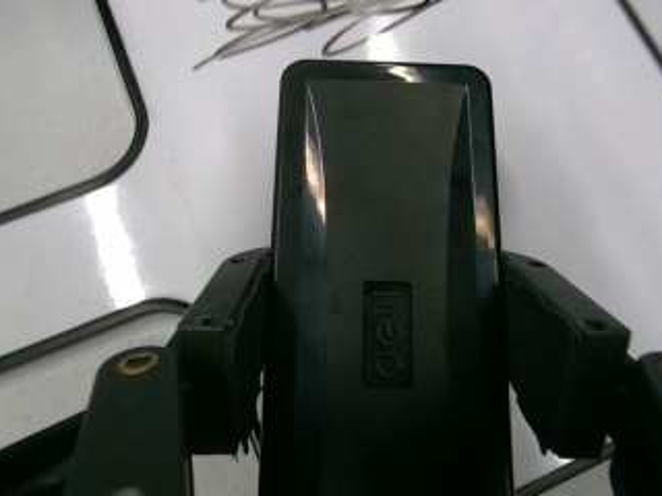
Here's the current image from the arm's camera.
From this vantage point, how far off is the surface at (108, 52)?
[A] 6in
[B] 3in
[A]
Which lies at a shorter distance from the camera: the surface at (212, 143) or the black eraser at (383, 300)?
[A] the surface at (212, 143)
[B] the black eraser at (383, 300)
[B]
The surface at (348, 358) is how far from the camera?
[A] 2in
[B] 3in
[B]
